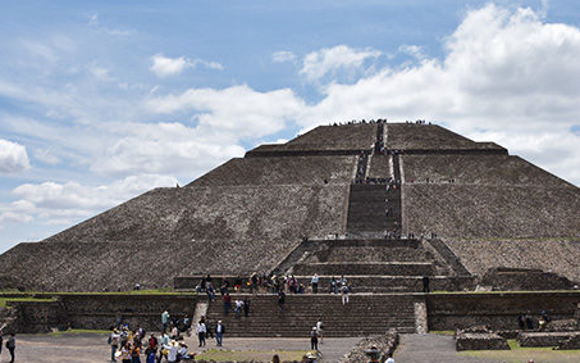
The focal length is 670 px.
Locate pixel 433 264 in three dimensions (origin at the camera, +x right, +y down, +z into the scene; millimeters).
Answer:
(8194, 4775, 37777)

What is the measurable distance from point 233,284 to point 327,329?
9.54 metres

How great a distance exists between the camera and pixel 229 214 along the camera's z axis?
55180 millimetres

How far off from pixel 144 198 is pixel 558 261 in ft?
119

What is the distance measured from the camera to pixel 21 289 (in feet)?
136

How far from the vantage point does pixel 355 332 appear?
2716 centimetres

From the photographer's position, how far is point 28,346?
25340mm

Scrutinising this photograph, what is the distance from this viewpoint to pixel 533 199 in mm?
55306

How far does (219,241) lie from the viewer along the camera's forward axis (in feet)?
157

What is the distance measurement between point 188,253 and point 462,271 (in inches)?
730

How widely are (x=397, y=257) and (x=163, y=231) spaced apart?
19.7 m

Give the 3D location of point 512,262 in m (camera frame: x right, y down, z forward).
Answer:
(13.41, 4.88, 39.29)

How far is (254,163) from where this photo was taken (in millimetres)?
73318

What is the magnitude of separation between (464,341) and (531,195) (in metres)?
37.6

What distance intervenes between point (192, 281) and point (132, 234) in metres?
16.3

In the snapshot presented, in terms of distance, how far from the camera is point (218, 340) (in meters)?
25.2

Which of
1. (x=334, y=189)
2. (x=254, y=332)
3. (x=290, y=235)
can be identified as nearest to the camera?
(x=254, y=332)

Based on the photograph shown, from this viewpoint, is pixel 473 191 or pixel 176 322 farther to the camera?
pixel 473 191

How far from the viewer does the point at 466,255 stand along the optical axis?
4010 cm

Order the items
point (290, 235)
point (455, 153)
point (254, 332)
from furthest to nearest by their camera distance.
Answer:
point (455, 153)
point (290, 235)
point (254, 332)

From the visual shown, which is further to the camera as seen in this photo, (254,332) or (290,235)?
(290,235)

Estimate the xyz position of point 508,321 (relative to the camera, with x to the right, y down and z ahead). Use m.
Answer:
(9.32, 5.97, 27.76)

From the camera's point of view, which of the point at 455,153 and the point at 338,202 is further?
the point at 455,153
